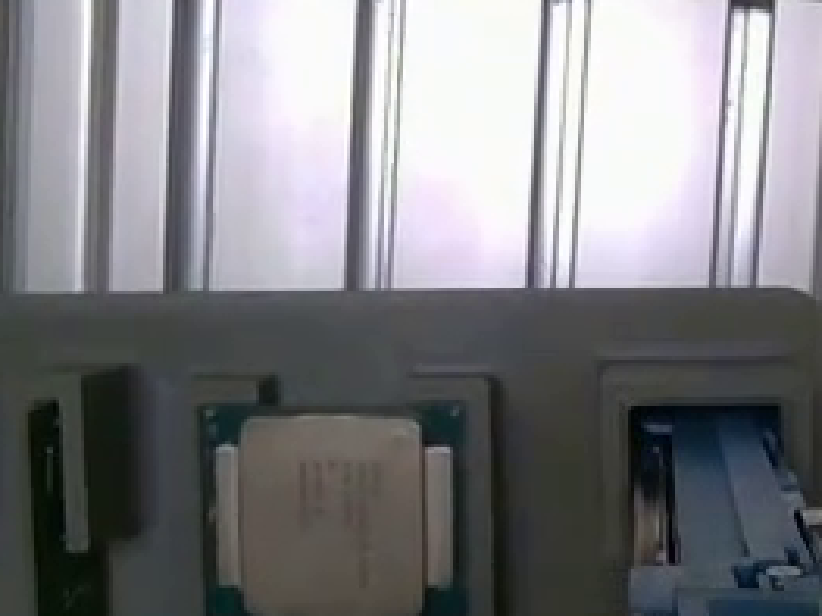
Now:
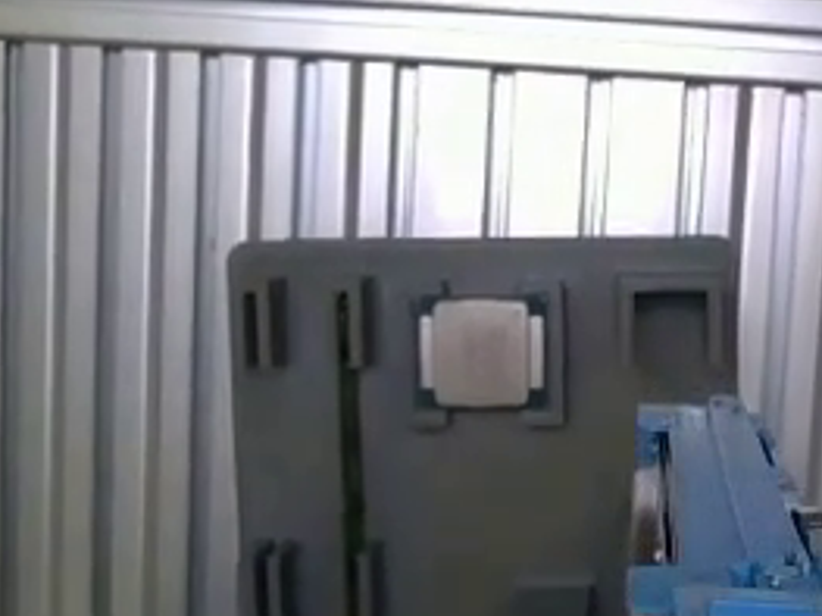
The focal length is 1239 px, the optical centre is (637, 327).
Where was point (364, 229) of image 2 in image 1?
[121, 274]
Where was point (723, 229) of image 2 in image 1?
[801, 276]
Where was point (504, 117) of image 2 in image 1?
[377, 54]
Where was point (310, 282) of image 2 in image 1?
[14, 378]
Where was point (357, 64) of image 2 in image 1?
out of view
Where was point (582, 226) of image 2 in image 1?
[535, 270]
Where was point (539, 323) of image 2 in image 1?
[444, 461]
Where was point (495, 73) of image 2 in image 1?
out of view
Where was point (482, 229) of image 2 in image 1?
[344, 275]
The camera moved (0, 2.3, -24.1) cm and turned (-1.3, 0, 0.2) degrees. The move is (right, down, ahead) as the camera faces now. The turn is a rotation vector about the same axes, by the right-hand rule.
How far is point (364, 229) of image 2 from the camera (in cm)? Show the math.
Same point in image 1: (121, 274)
Lens distortion: small
With the camera's turn undone = (121, 274) rotated by (1.3, 0, -0.2) degrees = (120, 248)
Disparity in x = 120 − 364 = -244 px
Pixels from centre = 120 − 637 = -517 px
Depth = (focal length × move right − pixels from centre × move ahead) ÷ disparity = (1239 × 0 − (-517) × (-24.1)) ÷ (-244) = (0 − 12459.7) ÷ (-244) = -12459.7 ÷ (-244) = 51.1 cm
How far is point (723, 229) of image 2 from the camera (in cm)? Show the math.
Same point in image 1: (801, 276)
Lens distortion: small
With the camera's turn undone = (801, 276) rotated by (1.3, 0, -0.2) degrees = (801, 247)
Disparity in x = 801 − 723 = 78 px
Pixels from centre = 801 − 637 = 164 px
Depth = (focal length × move right − pixels from centre × move ahead) ÷ disparity = (1239 × 0 − 164 × (-24.1)) ÷ 78 = (0 − (-3952.4)) ÷ 78 = 3952.4 ÷ 78 = 50.7 cm
